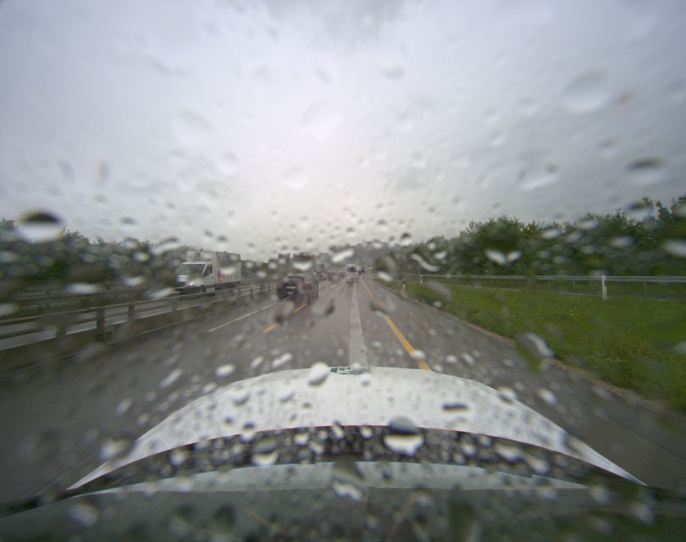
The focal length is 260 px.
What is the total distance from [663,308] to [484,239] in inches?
1106

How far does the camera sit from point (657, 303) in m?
8.27

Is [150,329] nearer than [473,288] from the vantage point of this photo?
Yes

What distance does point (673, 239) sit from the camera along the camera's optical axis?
653 inches

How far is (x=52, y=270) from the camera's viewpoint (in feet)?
107

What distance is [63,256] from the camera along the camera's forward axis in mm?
33914

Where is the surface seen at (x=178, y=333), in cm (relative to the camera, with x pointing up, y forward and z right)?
(-190, 779, -512)

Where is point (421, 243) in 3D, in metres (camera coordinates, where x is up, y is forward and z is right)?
(6.20, 62.00, 17.86)

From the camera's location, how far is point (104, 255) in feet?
131

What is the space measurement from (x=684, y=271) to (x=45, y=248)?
61664 millimetres

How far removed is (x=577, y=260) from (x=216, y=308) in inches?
1089

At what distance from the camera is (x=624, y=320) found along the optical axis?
23.2 feet

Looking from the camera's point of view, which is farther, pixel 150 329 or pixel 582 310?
pixel 582 310

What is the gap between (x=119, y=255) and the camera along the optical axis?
136ft

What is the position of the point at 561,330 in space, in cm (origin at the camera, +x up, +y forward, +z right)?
(-151, 637, 529)

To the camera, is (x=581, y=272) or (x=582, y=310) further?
(x=581, y=272)

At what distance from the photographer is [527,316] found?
26.8 feet

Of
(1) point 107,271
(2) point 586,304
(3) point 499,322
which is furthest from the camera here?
(1) point 107,271

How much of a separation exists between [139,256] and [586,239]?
202ft

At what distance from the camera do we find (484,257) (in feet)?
114

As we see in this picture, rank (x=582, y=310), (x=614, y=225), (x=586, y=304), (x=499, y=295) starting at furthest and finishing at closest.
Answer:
(x=614, y=225) > (x=499, y=295) > (x=586, y=304) > (x=582, y=310)

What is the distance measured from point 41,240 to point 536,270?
59634 millimetres

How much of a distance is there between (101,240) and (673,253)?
212 ft
